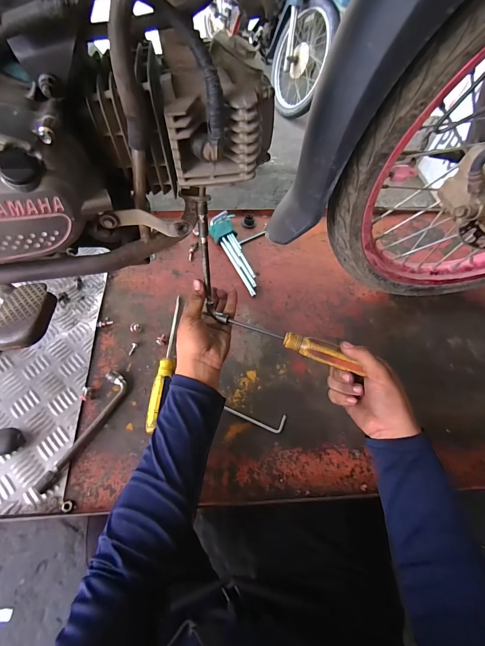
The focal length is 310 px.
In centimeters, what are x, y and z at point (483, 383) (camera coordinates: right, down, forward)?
(40.4, 9.9, 56.0)

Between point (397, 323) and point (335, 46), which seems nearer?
point (335, 46)

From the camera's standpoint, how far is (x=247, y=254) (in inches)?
26.17

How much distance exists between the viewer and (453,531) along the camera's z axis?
337 millimetres

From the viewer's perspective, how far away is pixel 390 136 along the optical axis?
1.101 ft

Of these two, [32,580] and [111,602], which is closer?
[111,602]

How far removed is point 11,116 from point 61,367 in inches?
14.97

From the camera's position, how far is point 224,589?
46.3 cm

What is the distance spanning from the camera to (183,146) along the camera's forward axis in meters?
0.296

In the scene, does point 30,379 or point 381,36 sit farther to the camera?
point 30,379

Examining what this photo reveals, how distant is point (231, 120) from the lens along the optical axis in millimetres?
274

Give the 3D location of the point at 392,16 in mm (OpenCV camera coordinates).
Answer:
(117, -244, 243)

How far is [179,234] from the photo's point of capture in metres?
0.301

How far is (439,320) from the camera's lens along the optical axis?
2.025 feet

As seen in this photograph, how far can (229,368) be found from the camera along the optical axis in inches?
20.65

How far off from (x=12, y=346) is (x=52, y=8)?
8.82 inches

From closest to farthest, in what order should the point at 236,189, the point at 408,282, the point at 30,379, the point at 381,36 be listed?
the point at 381,36
the point at 30,379
the point at 408,282
the point at 236,189

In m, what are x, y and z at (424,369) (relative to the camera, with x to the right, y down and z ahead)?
(0.317, 0.080, 0.573)

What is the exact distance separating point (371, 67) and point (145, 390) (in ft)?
1.573

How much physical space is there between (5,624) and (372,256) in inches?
40.56

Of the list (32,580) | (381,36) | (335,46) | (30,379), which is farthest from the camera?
(32,580)

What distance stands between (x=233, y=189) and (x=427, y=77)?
117.7 cm

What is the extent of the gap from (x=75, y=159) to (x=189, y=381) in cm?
27.0
